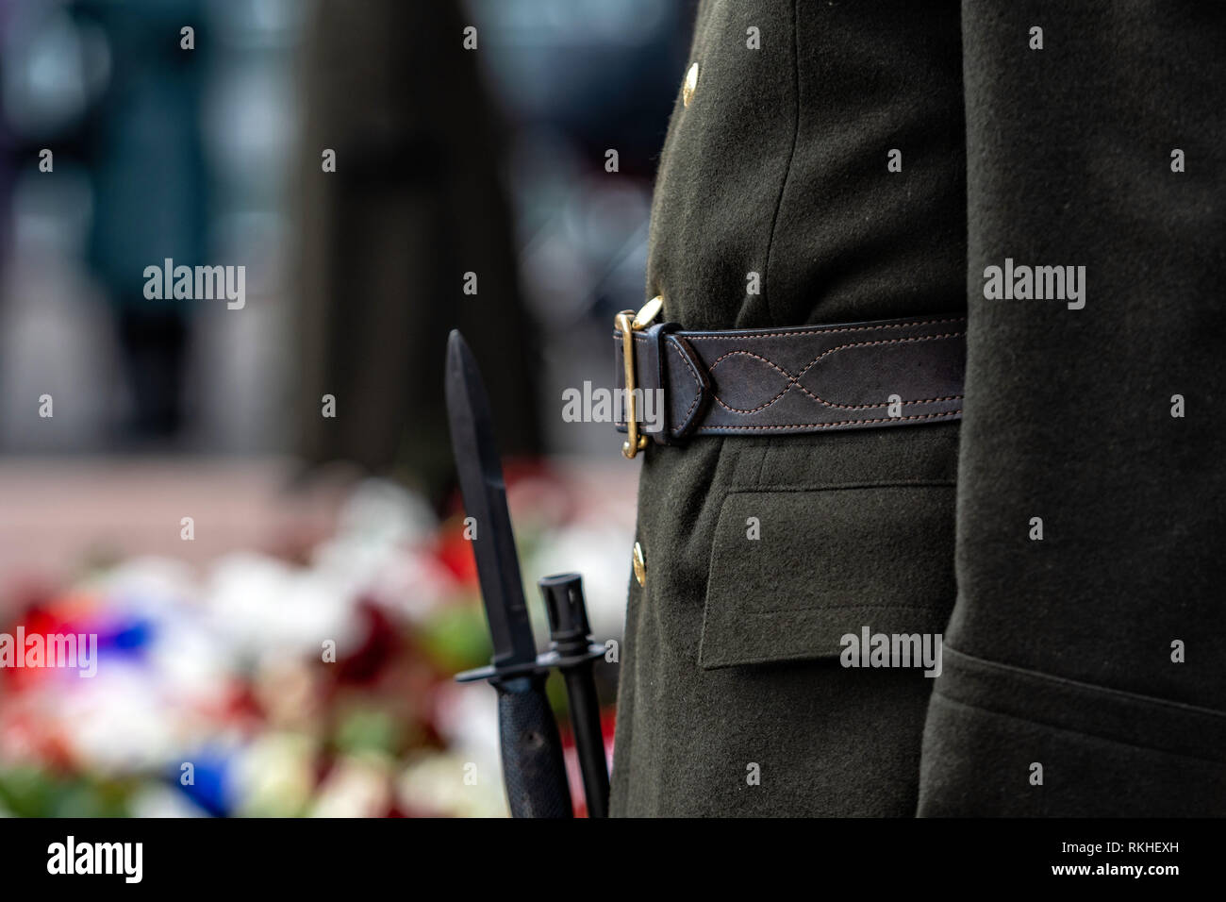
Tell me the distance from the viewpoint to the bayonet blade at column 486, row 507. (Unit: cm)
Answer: around 129.5 centimeters
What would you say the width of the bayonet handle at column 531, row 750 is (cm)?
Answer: around 3.1 centimeters
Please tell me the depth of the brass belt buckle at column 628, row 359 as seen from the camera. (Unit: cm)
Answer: around 119.9 centimeters
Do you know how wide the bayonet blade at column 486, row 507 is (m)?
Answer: around 0.021 meters
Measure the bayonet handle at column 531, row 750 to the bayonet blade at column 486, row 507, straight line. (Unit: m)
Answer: around 0.134 meters
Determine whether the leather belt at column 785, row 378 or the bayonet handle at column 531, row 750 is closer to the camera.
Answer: the leather belt
